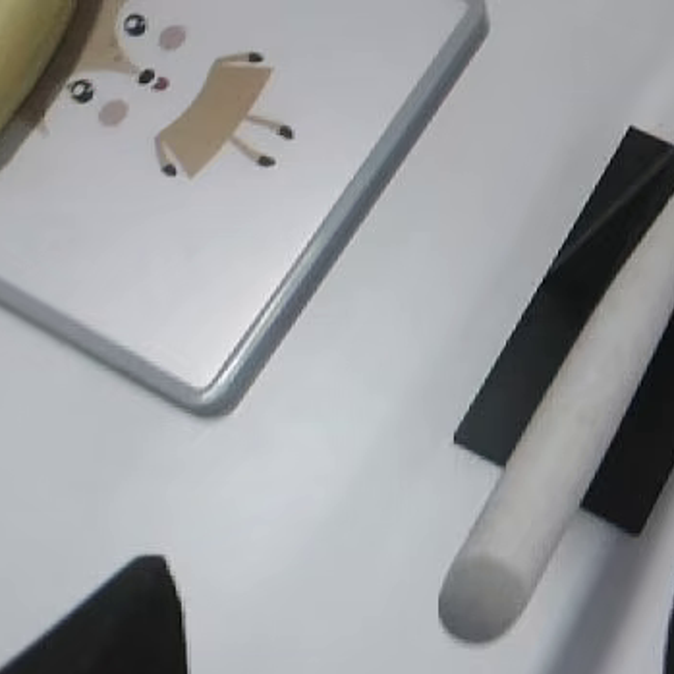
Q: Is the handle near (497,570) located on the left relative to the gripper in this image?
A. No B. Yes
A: A. No
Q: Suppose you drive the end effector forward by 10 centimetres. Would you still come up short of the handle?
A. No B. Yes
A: A. No
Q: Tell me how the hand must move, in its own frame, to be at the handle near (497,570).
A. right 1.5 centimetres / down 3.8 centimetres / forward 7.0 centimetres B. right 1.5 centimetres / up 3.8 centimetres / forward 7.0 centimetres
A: A. right 1.5 centimetres / down 3.8 centimetres / forward 7.0 centimetres
